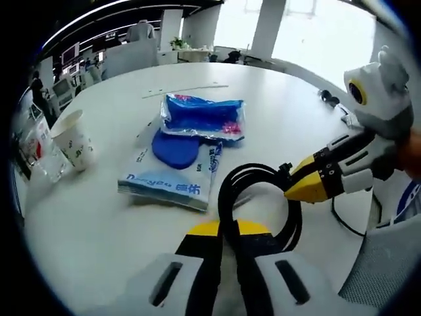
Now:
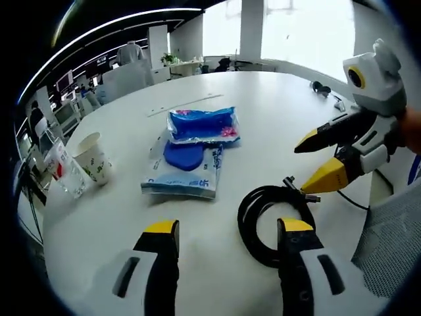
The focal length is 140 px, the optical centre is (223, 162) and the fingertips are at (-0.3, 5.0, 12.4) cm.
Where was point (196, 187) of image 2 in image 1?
[183, 195]
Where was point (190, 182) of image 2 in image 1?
[178, 185]
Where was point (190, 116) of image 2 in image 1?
[189, 104]
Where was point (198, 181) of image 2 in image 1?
[187, 185]
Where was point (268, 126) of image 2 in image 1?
[274, 129]
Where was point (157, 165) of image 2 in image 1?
[142, 157]
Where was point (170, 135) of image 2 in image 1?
[162, 122]
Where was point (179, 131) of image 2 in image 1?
[174, 119]
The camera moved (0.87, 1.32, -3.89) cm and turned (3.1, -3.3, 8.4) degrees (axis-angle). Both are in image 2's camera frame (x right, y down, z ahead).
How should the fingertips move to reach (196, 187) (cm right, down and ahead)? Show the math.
In image 1: (183, 195)
Lens distortion: small
Corrected for the turn = (183, 195) rotated by (-3.1, 3.3, -8.4) degrees = (197, 208)
Disparity in y = 208 − 187 = 21 px
Pixels from centre = 208 − 162 = 46 px
Depth = (focal length × move down − pixels from centre × move ahead) / disparity = (140 × 1.32 − 46 × (-3.89)) / 21 = (184.8 − (-178.94)) / 21 = 363.74 / 21 = 17.3 cm
Right of the camera ≈ -3.5 cm
Down from the camera ≈ 3.3 cm
From the fingertips = (right, down, depth) − fingertips = (-3.5, 3.3, 17.3) − (-0.3, 5.0, 12.4) = (-3.2, -1.7, 4.9) cm
Would closing now pinch that exact spot? no
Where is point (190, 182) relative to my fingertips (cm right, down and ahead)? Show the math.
In image 1: (178, 185)
Lens distortion: too large to triangulate
Depth by eye ≈ 19.4 cm
Right of the camera = (x − centre x) × depth / focal length = (190 − 223) × 19.4 / 140 = -4.6 cm
Down from the camera = (y − centre y) × depth / focal length = (182 − 162) × 19.4 / 140 = 2.8 cm
From the fingertips = (right, down, depth) − fingertips = (-4.6, 2.8, 19.4) − (-0.3, 5.0, 12.4) = (-4.3, -2.2, 7.0) cm
Would closing now pinch that exact spot? no
